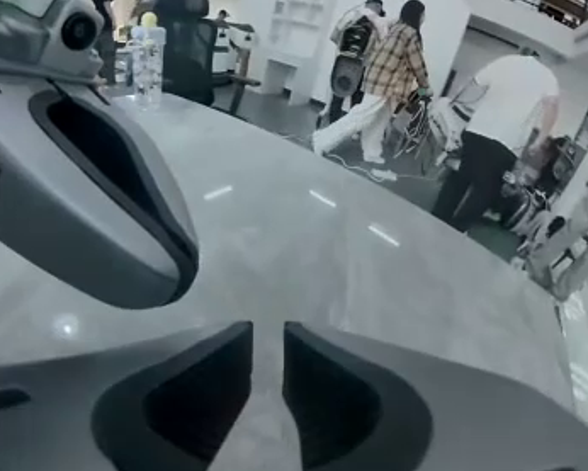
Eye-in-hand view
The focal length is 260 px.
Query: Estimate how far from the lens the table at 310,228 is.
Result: It's roughly 36.2 cm from the lens.
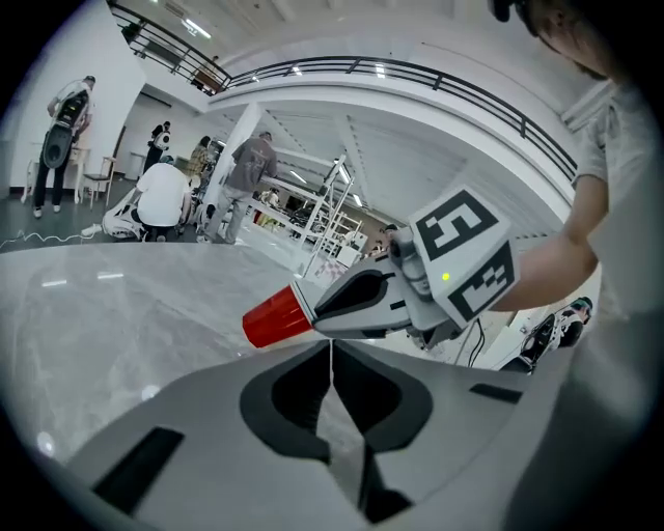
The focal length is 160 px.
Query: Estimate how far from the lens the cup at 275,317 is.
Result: It's roughly 16.8 cm from the lens.
